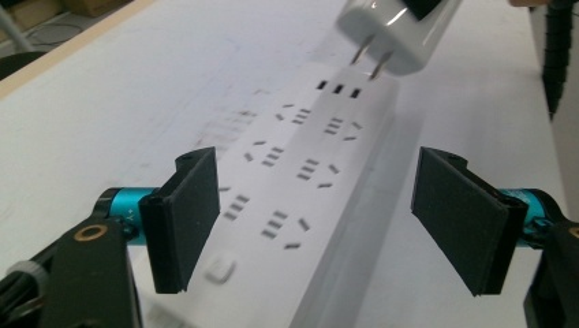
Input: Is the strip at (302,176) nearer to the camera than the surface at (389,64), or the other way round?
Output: surface at (389,64)
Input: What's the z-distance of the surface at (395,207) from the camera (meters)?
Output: 0.196
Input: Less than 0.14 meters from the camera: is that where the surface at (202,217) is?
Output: Yes
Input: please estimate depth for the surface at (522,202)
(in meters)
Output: 0.068
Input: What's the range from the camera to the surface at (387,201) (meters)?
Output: 0.199
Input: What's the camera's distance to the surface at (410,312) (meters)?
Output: 0.155
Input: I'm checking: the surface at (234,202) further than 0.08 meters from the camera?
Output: Yes
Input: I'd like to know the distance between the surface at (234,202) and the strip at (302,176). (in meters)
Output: 0.043
